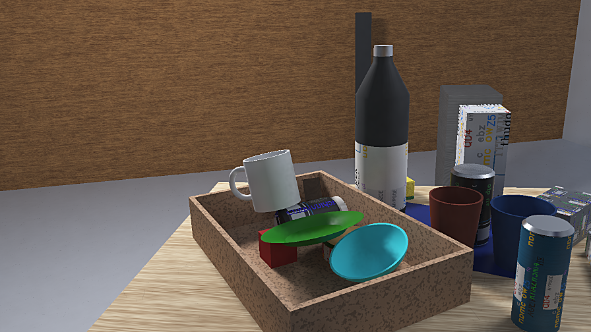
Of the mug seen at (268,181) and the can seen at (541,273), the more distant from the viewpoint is the mug.
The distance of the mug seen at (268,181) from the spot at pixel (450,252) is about 29.2 centimeters.
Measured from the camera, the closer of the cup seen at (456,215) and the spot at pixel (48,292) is the cup seen at (456,215).
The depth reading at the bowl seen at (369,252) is 69.6 centimeters.
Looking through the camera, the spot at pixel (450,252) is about 64.2 centimeters away.
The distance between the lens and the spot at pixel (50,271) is 262.3 centimeters.
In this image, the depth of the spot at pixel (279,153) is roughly 83.5 centimeters.
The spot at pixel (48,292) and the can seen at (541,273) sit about 245.1 centimeters from each other.
